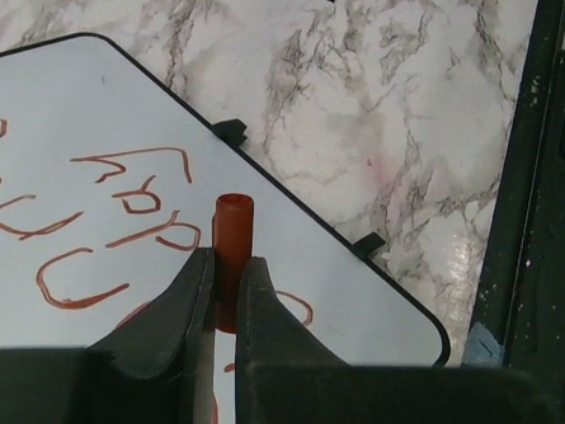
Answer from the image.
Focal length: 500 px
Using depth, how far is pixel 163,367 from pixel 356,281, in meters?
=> 0.291 meters
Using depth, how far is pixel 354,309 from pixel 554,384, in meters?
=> 0.163 meters
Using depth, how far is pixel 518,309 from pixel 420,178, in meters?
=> 0.126 meters
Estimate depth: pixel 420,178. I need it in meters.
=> 0.426 meters
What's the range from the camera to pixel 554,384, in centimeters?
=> 37.0 centimeters
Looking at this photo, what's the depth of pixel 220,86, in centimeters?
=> 46.4 centimeters
